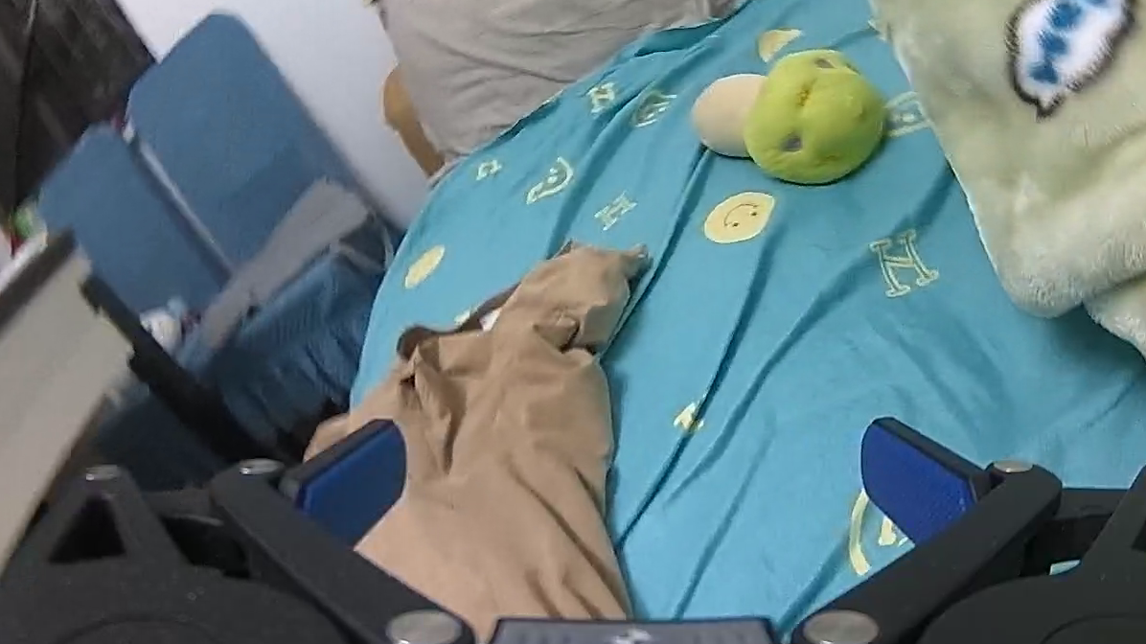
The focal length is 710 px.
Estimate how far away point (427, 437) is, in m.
0.519
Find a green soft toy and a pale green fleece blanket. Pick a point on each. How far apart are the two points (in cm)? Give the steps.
Green soft toy: at (812, 122), depth ≈ 57.5 cm
Pale green fleece blanket: at (1136, 22), depth ≈ 24.0 cm
Difference across the image ≈ 7.1 cm
Depth difference = 57.5 − 24.0 = 33.5 cm
Straight-line distance = √(difference across the image² + depth difference²) = √(7.1² + 33.5²) = 34.2 cm
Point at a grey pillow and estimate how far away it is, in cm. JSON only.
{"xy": [508, 18], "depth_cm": 110.0}
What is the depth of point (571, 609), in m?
0.326
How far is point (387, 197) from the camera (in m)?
1.491
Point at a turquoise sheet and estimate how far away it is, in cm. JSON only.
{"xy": [790, 316], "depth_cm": 47.5}
